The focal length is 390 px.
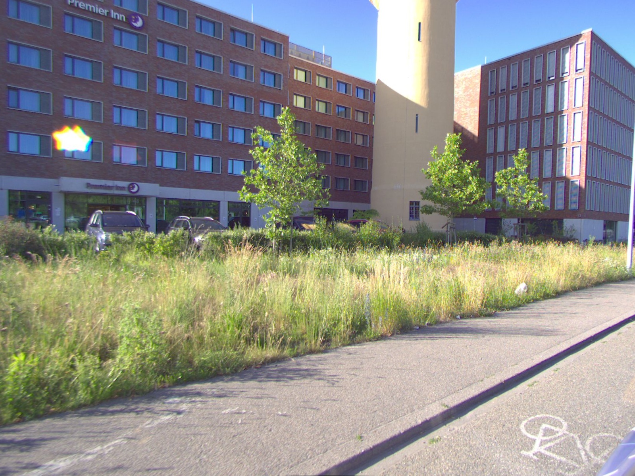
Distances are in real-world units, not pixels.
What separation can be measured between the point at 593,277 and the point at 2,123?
3528cm

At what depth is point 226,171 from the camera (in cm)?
3757

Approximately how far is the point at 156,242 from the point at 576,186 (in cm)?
4223

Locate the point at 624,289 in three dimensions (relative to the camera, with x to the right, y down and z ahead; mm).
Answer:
(8213, 1334, 10305)

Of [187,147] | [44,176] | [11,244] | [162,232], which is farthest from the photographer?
[187,147]

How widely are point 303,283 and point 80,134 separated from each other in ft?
103

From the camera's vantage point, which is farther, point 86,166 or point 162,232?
point 86,166

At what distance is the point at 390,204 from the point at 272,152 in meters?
27.9

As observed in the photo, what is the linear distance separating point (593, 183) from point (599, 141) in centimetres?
454

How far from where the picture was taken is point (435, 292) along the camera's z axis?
7.04 m

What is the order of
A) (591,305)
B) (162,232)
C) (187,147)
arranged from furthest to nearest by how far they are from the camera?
(187,147), (162,232), (591,305)

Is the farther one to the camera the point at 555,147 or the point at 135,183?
the point at 555,147

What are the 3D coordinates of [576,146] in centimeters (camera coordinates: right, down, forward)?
(2666, -904, 3976)

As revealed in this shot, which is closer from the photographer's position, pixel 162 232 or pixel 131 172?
pixel 162 232

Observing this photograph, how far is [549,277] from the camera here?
33.8ft

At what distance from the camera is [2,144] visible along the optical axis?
27893mm

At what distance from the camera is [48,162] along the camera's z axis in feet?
96.6

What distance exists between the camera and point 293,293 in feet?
23.6

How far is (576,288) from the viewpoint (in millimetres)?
10518

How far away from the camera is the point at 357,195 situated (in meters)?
52.8

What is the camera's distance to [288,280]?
25.2ft

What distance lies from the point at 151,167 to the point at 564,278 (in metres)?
32.0

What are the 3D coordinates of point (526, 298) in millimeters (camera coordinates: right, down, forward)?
(4534, 1275, 8444)
